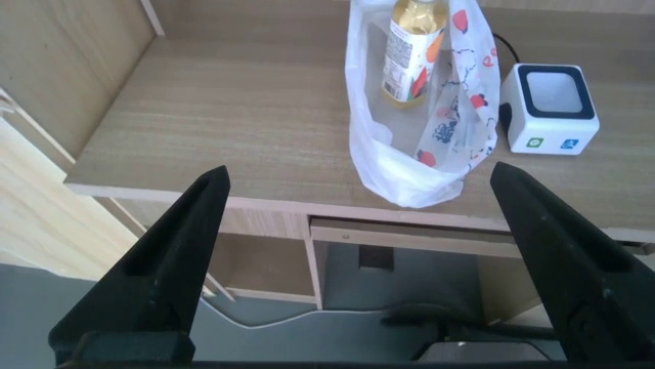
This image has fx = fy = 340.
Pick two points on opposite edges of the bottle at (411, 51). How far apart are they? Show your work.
Physical span ~ 6.7 cm
Edges: (387, 47), (437, 56)
Span in pixels = sqrt((437 - 387)**2 + (56 - 47)**2) = 51 px
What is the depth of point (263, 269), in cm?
97.6
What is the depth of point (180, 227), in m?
0.099
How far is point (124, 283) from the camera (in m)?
0.078
